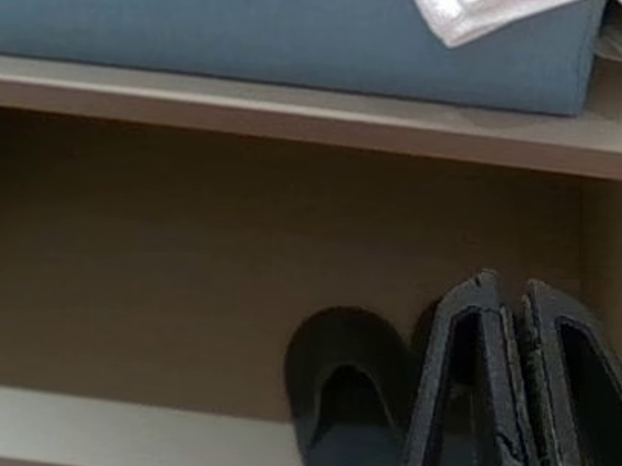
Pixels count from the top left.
Query: Depth of the slippers at x=358, y=427 from the viewer?
Result: 0.803 metres
Query: Depth of the point at x=159, y=378 from the viewer?
Result: 0.880 metres
Query: Depth of the point at x=216, y=95 from the viewer?
Result: 0.579 metres
Query: Depth of the point at x=205, y=358 from the viewer?
Result: 0.897 metres
Query: Depth of the point at x=269, y=379 from the viewer?
Result: 0.877 metres
Query: Depth of the point at x=200, y=28 from the viewer?
Result: 0.576 metres
Query: I'd like the distance from the camera to the point at x=248, y=245.
Result: 1.002 metres
